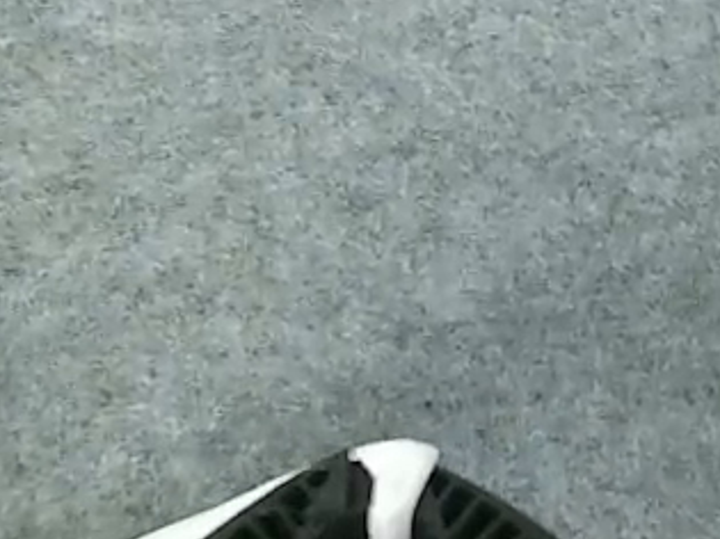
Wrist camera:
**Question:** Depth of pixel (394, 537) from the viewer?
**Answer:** I'd estimate 13.0 cm.

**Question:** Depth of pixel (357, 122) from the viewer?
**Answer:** I'd estimate 25.7 cm.

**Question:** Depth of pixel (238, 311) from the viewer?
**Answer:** I'd estimate 23.9 cm.

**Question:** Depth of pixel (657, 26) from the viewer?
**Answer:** I'd estimate 26.5 cm.

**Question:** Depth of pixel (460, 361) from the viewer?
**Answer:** I'd estimate 23.4 cm.

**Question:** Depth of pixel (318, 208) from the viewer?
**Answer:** I'd estimate 24.8 cm.

